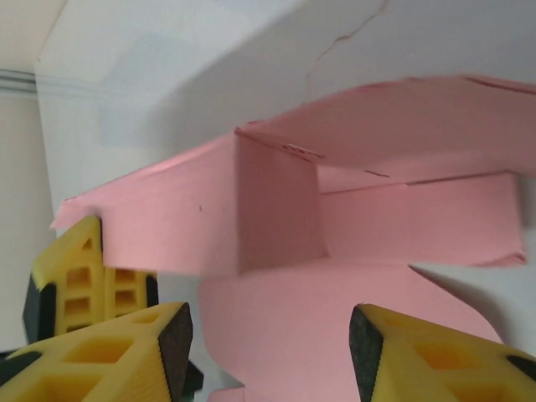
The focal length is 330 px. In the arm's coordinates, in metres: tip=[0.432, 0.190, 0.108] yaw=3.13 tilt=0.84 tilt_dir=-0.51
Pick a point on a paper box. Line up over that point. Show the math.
Paper box: pixel (276, 209)
Going straight down, the gripper lands at: (402, 257)
Error right in the picture ≈ -0.001 m
Error up in the picture ≈ 0.031 m
Picture right, in the arm's axes = (cos(yaw), sin(yaw)) = (cos(3.13), sin(3.13)) = (-1.000, 0.012)
Picture up, in the arm's axes = (-sin(yaw), cos(yaw)) = (-0.012, -1.000)
Move = error right × picture right + error up × picture up = -0.001 × (-1.000, 0.012) + 0.031 × (-0.012, -1.000) = (0.001, -0.031) m
Target = tip + move = (0.432, 0.190) + (0.001, -0.031) = (0.433, 0.159) m
Length of the move = √(0.001² + (-0.031)²) = 0.031 m
Lined up already (within 0.02 m)? 0.031 ≥ 0.02, so no
